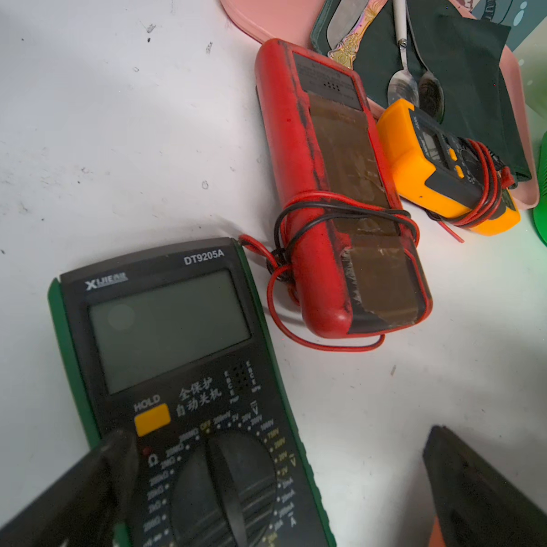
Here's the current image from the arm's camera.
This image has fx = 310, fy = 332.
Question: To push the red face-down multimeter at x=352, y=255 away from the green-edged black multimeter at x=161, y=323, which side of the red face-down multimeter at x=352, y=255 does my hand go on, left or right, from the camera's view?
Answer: Left

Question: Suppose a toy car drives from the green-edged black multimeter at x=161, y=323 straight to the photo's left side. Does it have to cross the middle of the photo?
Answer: No

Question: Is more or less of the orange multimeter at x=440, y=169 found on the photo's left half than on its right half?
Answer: Less

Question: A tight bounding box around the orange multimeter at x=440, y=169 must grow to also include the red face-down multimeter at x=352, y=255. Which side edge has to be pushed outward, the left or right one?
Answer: Left

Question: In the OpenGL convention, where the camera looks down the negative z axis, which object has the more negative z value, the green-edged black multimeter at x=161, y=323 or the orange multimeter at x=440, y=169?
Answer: The orange multimeter

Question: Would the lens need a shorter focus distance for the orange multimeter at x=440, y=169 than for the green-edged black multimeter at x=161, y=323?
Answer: No

